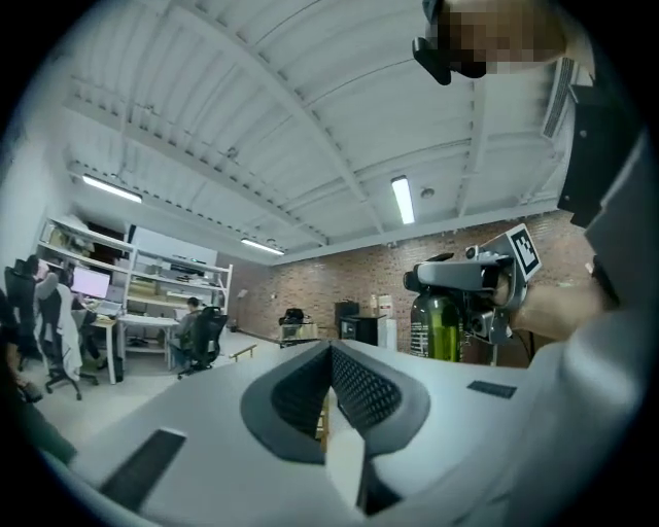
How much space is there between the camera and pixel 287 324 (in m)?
2.781

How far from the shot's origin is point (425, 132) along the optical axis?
5.353 ft

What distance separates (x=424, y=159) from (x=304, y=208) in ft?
8.909

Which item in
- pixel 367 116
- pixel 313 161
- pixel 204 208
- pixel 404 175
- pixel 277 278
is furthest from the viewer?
pixel 277 278

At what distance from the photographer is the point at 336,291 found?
4729mm

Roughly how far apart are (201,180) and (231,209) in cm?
113.0

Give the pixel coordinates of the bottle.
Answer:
(439,325)

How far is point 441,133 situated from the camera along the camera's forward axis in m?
1.587

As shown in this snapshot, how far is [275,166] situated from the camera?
2323 mm

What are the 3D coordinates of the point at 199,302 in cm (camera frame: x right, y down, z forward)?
(-267.8, 85.9, 248.6)

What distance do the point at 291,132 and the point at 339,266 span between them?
12.450 feet

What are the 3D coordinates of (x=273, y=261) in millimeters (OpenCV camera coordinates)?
(-2608, 109, 6554)

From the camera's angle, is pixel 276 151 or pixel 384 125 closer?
pixel 384 125

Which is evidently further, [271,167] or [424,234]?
[424,234]

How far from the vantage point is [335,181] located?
274.7cm

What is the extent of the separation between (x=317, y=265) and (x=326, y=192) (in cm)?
282.4

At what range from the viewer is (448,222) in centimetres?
346.0

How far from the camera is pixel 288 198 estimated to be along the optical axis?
3180 mm
